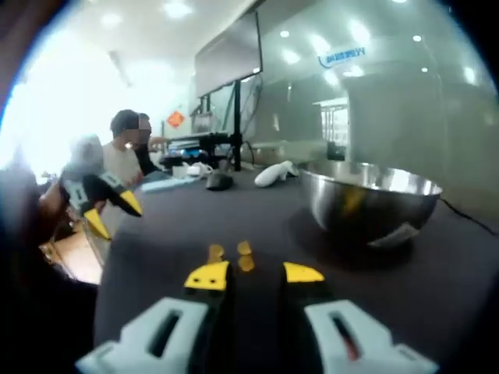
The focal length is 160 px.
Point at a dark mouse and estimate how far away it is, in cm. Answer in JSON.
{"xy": [219, 181], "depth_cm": 41.6}
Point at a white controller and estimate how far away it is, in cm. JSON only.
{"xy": [276, 171], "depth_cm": 47.0}
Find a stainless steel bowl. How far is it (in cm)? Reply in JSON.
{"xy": [375, 206], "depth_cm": 9.9}
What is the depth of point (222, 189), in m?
0.413
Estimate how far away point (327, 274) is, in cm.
13.4
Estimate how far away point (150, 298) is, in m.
0.096
